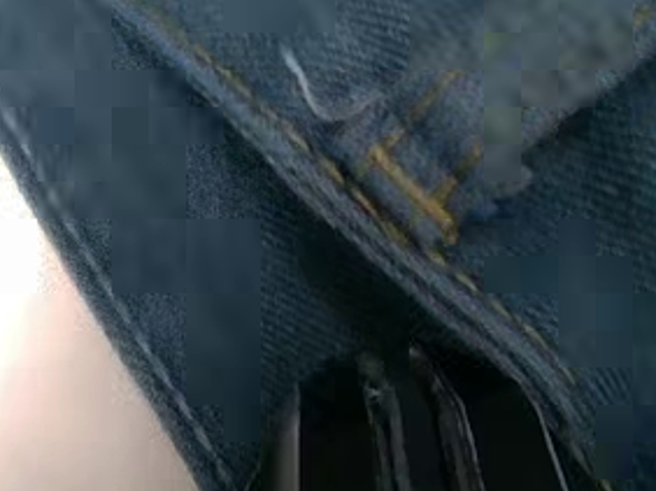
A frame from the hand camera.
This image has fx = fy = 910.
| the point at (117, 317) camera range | 9.7 centimetres |
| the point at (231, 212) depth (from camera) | 9.7 centimetres |
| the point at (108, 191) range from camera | 10.1 centimetres |
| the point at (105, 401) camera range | 9.9 centimetres |
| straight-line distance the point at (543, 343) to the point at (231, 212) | 3.5 centimetres |
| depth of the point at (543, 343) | 8.6 centimetres |
